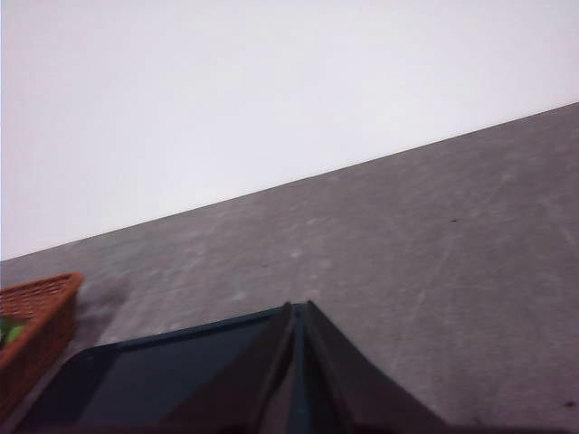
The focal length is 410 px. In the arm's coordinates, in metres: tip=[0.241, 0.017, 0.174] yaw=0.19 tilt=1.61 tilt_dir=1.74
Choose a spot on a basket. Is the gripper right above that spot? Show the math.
Basket: at (33, 354)
Where the gripper would land: below the image
Gap right in the image ≈ -0.306 m
Gap up in the image ≈ 0.229 m
Image right, in the arm's axes = (cos(yaw), sin(yaw)) = (cos(0.19), sin(0.19)) = (0.982, 0.189)
Image up, in the arm's axes = (-sin(yaw), cos(yaw)) = (-0.189, 0.982)
Move = gap right × image right + gap up × image up = -0.306 × (0.982, 0.189) + 0.229 × (-0.189, 0.982) = (-0.344, 0.167) m
Goal = tip + move = (0.241, 0.017) + (-0.344, 0.167) = (-0.103, 0.184) m
Length of the move = √((-0.344)² + 0.167²) = 0.382 m
Lined up (within 0.02 m)? 0.382 ≥ 0.02, so no
